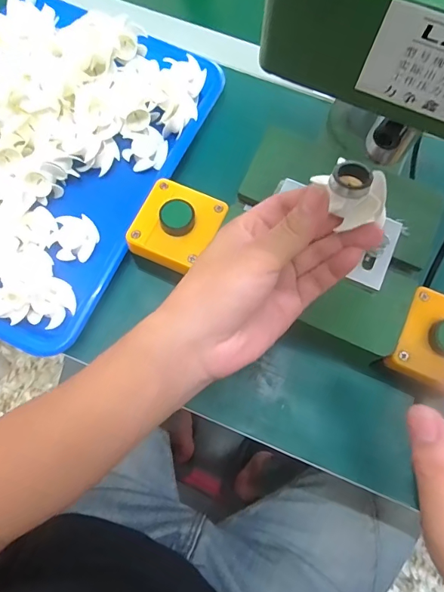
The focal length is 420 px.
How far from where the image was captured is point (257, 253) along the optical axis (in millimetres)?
243

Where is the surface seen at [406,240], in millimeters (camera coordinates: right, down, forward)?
(150, -45, 349)

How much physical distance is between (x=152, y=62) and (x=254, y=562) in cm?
54.5

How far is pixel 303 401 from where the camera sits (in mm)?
369

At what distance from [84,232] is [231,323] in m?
0.20

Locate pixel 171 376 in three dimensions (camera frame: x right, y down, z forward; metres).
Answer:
(-0.031, 0.049, 0.256)

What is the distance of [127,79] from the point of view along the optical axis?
16.96 inches

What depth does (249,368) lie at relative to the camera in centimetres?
37.2

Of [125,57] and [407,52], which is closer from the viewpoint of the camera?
[407,52]

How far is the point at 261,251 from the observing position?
0.797 ft

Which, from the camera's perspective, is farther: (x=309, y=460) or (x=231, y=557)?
(x=231, y=557)

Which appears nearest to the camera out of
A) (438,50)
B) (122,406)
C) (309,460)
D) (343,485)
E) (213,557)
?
(438,50)

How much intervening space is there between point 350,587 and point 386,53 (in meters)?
0.53

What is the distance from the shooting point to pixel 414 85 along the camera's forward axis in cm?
12.3

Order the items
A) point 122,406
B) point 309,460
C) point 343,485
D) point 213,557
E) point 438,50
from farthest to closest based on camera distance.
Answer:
point 343,485, point 213,557, point 309,460, point 122,406, point 438,50

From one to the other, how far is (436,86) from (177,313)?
175 millimetres

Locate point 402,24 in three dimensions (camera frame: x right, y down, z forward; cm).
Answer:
(4.6, -7.0, 10.9)

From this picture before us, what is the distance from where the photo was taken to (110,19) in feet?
1.35

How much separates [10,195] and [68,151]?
0.07 m

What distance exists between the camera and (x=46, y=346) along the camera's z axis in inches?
13.76

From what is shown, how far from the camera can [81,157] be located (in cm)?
39.5

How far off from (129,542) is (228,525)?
0.473 feet

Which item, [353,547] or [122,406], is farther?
[353,547]
